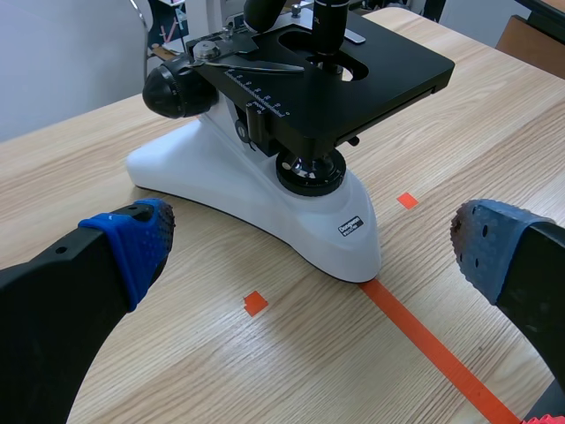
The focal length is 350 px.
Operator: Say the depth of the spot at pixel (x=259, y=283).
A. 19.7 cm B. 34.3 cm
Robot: B.
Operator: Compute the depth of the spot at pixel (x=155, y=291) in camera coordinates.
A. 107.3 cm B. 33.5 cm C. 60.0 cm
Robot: B.
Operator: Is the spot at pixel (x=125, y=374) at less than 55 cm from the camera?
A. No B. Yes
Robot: B.
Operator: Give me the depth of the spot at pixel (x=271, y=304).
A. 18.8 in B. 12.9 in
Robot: B.
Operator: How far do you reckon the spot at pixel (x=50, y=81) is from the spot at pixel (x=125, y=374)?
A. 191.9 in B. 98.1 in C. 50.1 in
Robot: C.
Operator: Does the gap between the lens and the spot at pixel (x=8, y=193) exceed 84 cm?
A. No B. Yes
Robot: A.
